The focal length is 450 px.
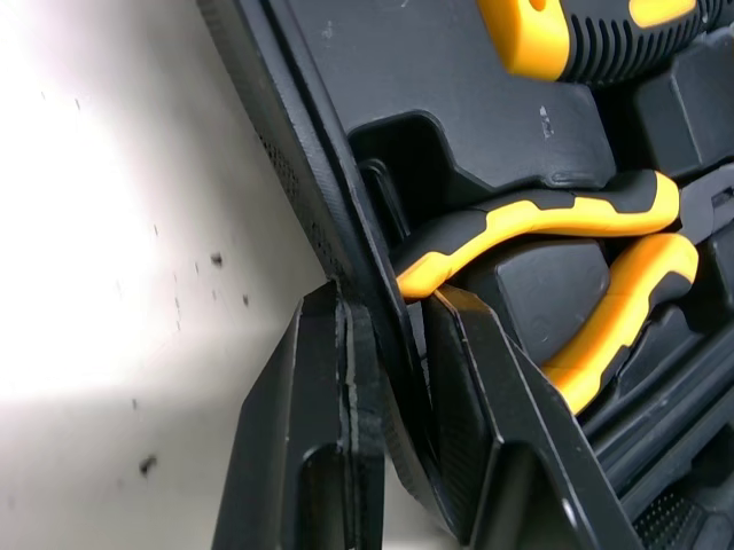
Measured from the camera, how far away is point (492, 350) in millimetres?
68

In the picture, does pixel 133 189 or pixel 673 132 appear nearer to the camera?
pixel 133 189

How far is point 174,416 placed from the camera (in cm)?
9.6

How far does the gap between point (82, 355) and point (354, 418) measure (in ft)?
0.212

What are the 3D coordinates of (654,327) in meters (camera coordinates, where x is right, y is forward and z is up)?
(0.080, 0.124, -0.015)

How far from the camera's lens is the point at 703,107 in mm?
135

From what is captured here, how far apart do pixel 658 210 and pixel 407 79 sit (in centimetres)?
7.9

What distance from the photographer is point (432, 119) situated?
93 millimetres

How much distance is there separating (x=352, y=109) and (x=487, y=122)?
0.033m

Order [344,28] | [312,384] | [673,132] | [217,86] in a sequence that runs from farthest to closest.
[673,132] → [217,86] → [344,28] → [312,384]

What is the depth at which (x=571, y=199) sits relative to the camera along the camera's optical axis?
0.106 metres

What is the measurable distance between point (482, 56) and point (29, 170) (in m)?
0.100

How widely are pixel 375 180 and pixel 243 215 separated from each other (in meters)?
0.032

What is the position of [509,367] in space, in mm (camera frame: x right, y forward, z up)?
(21, 66, -14)

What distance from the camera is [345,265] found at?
3.14 inches

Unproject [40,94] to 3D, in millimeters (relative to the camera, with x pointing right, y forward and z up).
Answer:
(-69, 94, 38)

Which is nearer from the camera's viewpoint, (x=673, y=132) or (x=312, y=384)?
(x=312, y=384)

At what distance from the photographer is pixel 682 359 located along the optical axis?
0.129m

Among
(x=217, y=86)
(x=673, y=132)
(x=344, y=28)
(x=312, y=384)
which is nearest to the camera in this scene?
(x=312, y=384)

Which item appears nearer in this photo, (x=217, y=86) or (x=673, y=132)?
(x=217, y=86)

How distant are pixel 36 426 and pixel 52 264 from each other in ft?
0.106

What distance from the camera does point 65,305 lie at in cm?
9.2

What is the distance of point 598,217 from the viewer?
109mm
